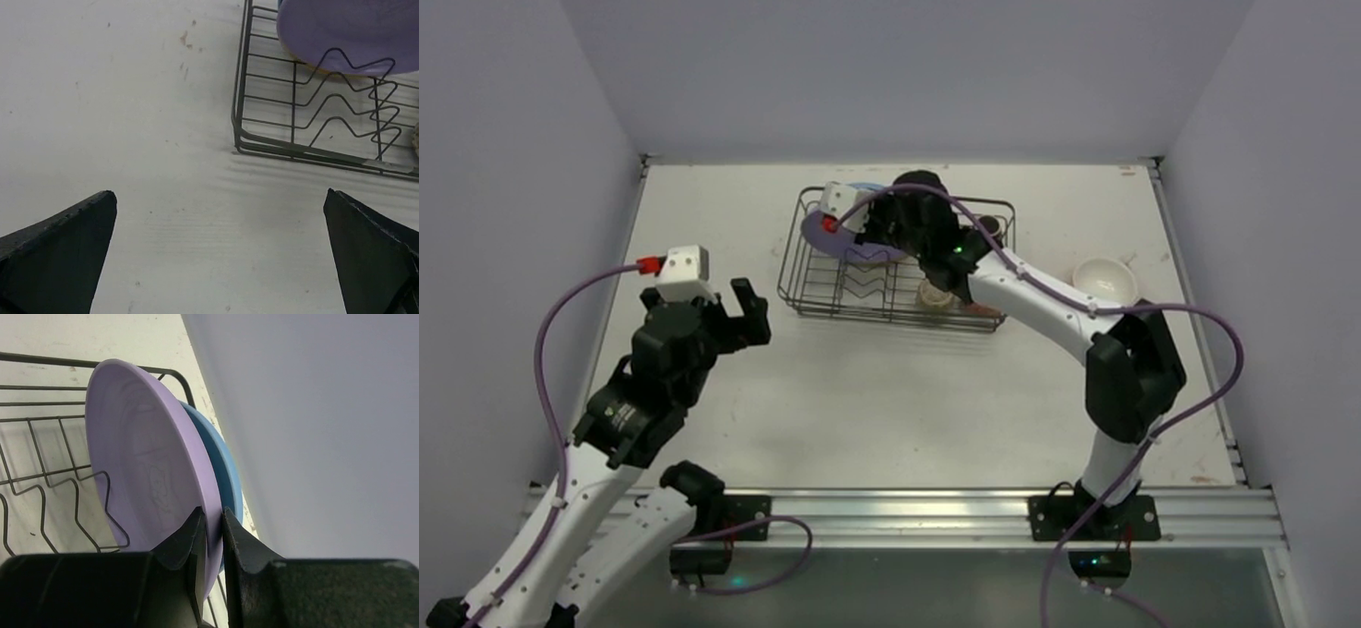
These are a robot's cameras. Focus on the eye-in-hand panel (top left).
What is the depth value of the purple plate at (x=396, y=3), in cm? about 31.3 cm
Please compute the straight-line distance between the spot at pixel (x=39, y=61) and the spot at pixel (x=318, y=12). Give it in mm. about 315 mm
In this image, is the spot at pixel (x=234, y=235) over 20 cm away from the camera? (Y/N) Y
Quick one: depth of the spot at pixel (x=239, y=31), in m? about 0.476 m
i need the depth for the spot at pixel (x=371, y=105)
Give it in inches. about 18.0 in
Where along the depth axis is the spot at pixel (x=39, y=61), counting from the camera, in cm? about 42.9 cm
